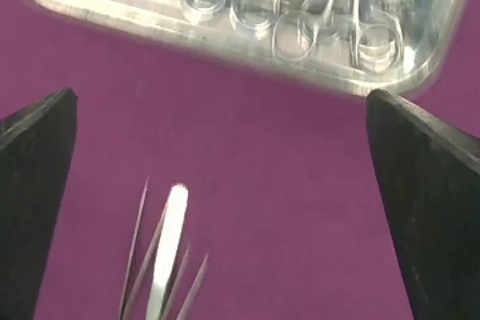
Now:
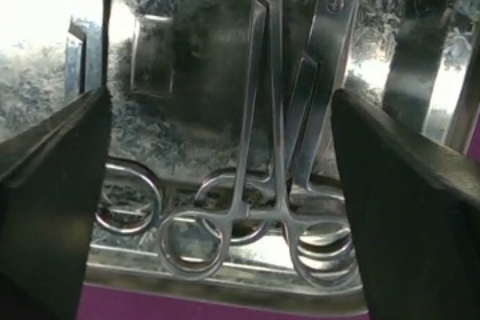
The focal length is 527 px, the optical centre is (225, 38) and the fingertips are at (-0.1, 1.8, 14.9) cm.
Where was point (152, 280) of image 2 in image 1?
[261, 64]
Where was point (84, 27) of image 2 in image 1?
out of view
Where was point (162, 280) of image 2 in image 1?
[266, 64]
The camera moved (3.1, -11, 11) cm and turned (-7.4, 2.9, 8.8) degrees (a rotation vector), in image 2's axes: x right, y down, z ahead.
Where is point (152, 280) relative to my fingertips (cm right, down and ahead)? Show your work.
In image 1: (261, 64)
Lens distortion: small
Corrected for the turn = (261, 64) rotated by (7.4, -2.9, -8.8) degrees = (233, -8)
Parallax in y = -8 - 280 = -288 px
Pixels from centre = -8 - 38 = -46 px
Depth = (focal length * move down - pixels from centre * move ahead) / parallax = (527 * (-11) - (-46) * 11) / (-288) = (-5797 - (-506)) / (-288) = -5291 / (-288) = 18.4 cm
Right of the camera = (x - centre x) * depth / focal length = (152 - 225) * 18.4 / 527 = -2.5 cm
Down from the camera = (y - centre y) * depth / focal length = (280 - 38) * 18.4 / 527 = 8.4 cm
Offset = (right, down, depth) - fingertips = (-2.5, 8.4, 18.4) - (-0.1, 1.8, 14.9) = (-2.4, 6.6, 3.5) cm
Between the fingers? no
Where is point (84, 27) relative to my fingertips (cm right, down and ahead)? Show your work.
In image 1: out of view, so can't triangulate
Depth by eye ≈ 15.4 cm
Right of the camera = (x - centre x) * depth / focal length = (84 - 225) * 15.4 / 527 = -4.1 cm
Down from the camera = (y - centre y) * depth / focal length = (27 - 38) * 15.4 / 527 = -0.3 cm
Offset = (right, down, depth) - fingertips = (-4.1, -0.3, 15.4) - (-0.1, 1.8, 14.9) = (-4.0, -2.1, 0.5) cm
Between the fingers? no
